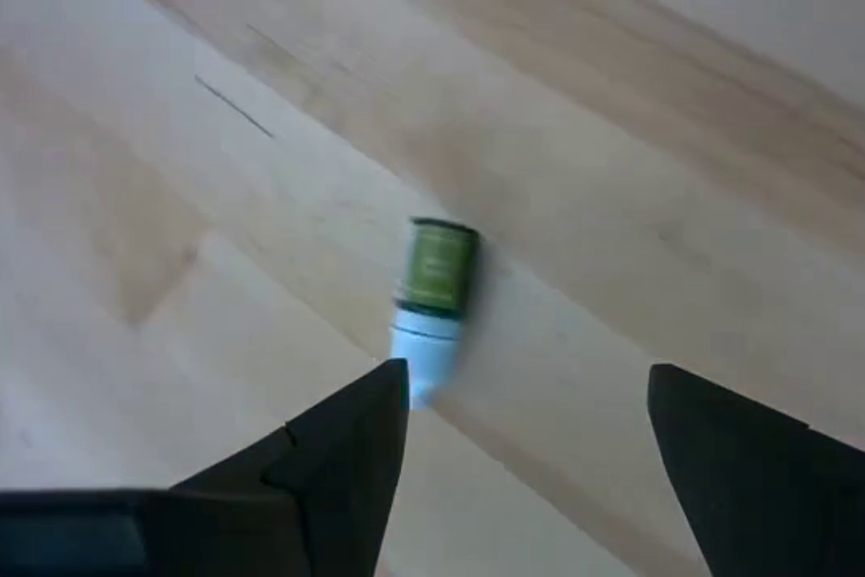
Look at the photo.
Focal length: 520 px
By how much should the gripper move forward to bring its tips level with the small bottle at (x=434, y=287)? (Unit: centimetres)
2.4 cm forward.
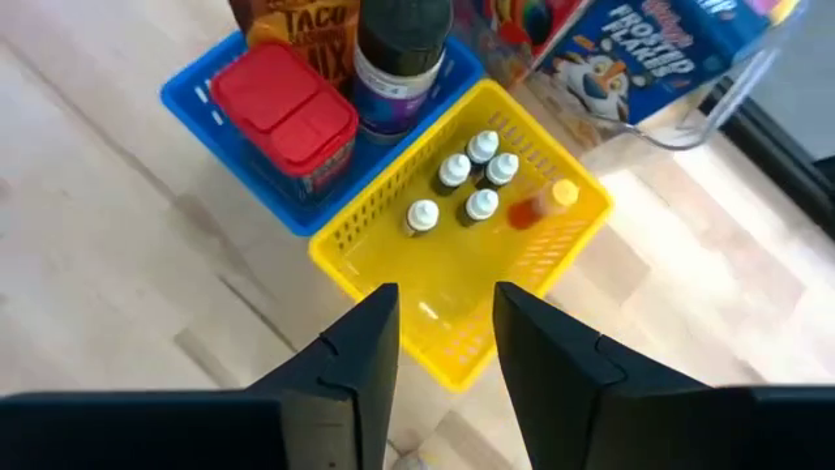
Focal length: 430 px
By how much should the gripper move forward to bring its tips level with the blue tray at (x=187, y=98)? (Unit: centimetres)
14.8 cm forward.
